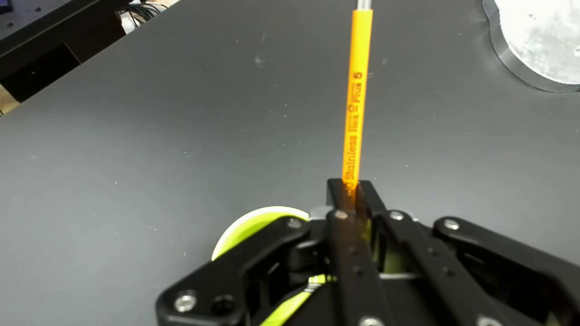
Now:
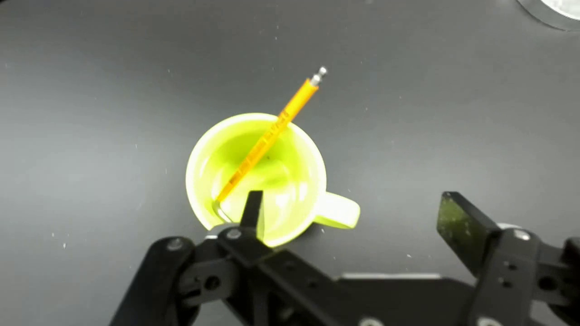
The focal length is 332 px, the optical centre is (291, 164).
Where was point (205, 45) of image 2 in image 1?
[220, 128]
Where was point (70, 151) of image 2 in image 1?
[91, 240]
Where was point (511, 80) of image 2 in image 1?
[512, 143]
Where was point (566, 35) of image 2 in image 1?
[557, 98]
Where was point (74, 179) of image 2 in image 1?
[95, 269]
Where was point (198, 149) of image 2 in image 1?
[223, 246]
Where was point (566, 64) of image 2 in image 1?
[561, 124]
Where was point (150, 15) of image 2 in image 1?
[168, 103]
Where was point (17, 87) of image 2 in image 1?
[43, 179]
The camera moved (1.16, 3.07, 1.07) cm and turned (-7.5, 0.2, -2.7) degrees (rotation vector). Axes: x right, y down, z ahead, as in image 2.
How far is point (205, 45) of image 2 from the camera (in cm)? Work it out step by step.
Same point in image 1: (220, 128)
Lens distortion: small
With the camera's turn undone = (220, 128) rotated by (7.5, -0.2, 2.7) degrees = (220, 80)
Parallax in y = 80 - 45 = 35 px
Pixels from centre = 80 - 164 = -84 px
Depth = (focal length * move down - pixels from centre * move ahead) / parallax = (332 * 3.07 - (-84) * 1.07) / 35 = (1019.24 - (-89.88)) / 35 = 1109.12 / 35 = 31.7 cm
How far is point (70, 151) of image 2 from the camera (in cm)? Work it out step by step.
Same point in image 1: (91, 240)
Lens distortion: small
With the camera's turn undone = (91, 240) rotated by (7.5, -0.2, 2.7) degrees = (91, 186)
Parallax in y = 186 - 151 = 35 px
Pixels from centre = 186 - 164 = 22 px
Depth = (focal length * move down - pixels from centre * move ahead) / parallax = (332 * 3.07 - 22 * 1.07) / 35 = (1019.24 - 23.54) / 35 = 995.7 / 35 = 28.4 cm
